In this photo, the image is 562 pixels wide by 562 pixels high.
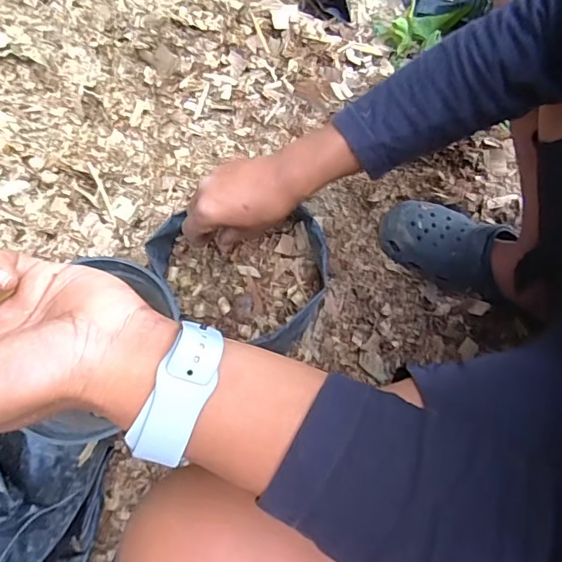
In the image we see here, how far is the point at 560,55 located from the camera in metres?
0.326

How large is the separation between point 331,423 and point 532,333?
0.494 meters

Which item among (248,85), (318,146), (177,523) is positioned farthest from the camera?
(248,85)

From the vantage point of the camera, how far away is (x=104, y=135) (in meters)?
0.706

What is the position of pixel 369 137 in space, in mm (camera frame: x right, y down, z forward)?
(76, -124, 403)

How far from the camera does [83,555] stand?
487 mm

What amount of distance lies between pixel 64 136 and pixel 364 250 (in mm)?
447

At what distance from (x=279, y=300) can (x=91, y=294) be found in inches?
13.05

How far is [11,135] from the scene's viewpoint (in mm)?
616

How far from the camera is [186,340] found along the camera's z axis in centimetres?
24.4

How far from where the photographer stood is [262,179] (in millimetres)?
436

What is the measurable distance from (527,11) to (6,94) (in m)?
0.633

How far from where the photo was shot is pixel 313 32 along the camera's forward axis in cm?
70.2

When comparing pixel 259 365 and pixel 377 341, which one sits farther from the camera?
pixel 377 341

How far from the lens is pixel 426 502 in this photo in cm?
24.1

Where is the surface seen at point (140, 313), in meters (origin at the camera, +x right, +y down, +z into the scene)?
(-0.072, 0.014, 0.256)

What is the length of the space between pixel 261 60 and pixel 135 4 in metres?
0.248

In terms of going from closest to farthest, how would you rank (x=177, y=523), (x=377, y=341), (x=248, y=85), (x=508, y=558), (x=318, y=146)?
(x=508, y=558) < (x=177, y=523) < (x=318, y=146) < (x=377, y=341) < (x=248, y=85)

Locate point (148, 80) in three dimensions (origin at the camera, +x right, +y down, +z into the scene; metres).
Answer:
(-0.205, -0.314, 0.718)

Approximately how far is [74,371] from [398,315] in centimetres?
47.4

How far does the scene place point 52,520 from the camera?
500 mm

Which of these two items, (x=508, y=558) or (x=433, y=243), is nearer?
(x=508, y=558)

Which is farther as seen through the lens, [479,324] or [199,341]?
[479,324]
